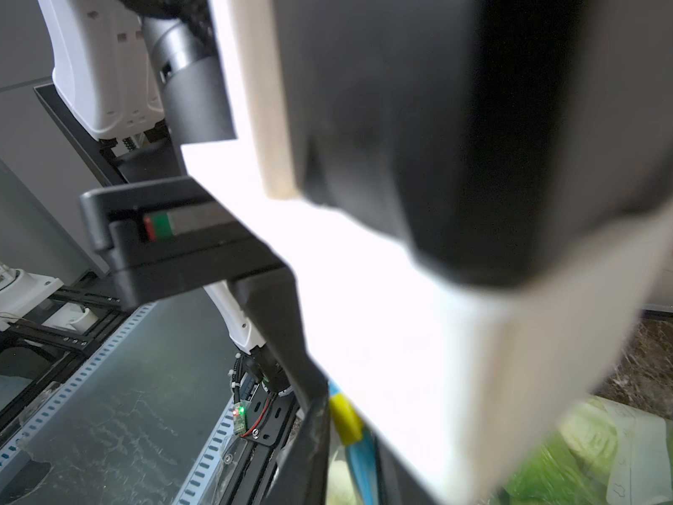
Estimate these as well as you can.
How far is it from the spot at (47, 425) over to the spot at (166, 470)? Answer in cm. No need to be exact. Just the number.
28
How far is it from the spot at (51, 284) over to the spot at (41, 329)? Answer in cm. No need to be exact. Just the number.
15
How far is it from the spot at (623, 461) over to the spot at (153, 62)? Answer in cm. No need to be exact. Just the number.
49
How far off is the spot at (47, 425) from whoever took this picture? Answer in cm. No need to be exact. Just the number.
55
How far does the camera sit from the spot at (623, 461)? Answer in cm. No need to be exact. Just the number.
28
